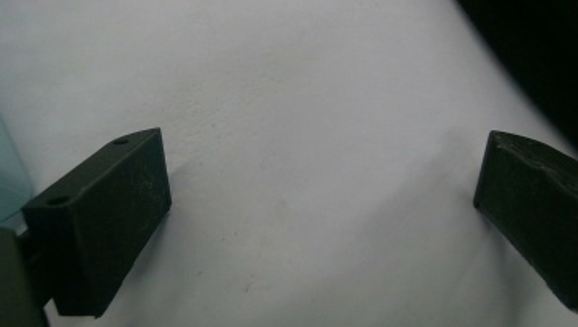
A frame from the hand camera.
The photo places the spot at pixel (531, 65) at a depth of 11.4 centimetres.
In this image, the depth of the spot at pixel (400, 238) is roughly 9.5 centimetres.
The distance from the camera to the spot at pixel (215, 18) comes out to 12.9 centimetres.
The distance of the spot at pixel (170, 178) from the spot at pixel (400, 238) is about 6.9 centimetres.
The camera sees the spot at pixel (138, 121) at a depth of 11.1 centimetres.
